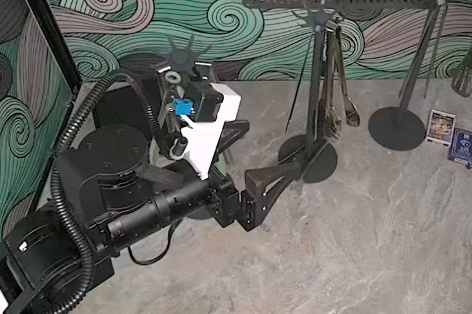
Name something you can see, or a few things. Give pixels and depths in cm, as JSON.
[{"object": "black tipped locking tongs", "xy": [333, 36], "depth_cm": 75.3}, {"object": "blue playing card box", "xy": [464, 147], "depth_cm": 107.7}]
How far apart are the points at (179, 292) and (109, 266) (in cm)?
51.2
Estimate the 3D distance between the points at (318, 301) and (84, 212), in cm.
60.5
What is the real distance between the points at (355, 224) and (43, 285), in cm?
70.4
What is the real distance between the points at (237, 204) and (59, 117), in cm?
90.1
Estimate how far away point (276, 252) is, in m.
0.93
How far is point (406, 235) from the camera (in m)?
0.95
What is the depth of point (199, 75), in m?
0.72
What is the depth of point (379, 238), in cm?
95.0
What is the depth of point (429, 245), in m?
0.94
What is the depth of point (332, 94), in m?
0.83
